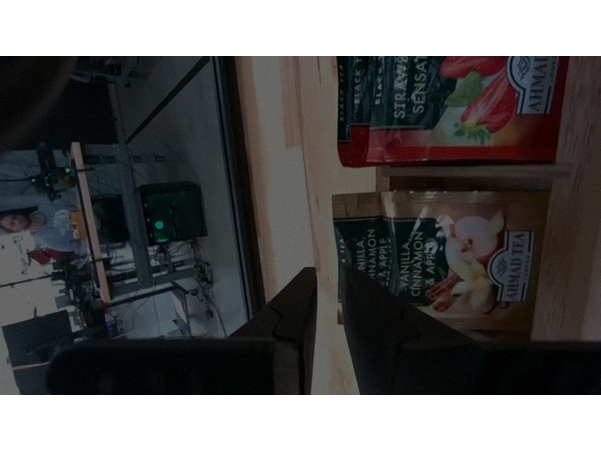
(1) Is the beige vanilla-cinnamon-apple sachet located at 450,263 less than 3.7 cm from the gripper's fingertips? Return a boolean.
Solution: False
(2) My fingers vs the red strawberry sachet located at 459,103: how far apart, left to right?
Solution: About 4.6 cm to the right.
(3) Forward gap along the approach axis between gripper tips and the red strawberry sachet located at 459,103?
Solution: Approx. 2.0 cm.
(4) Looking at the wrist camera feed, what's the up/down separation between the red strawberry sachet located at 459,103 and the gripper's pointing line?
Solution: Move 6.0 cm up.
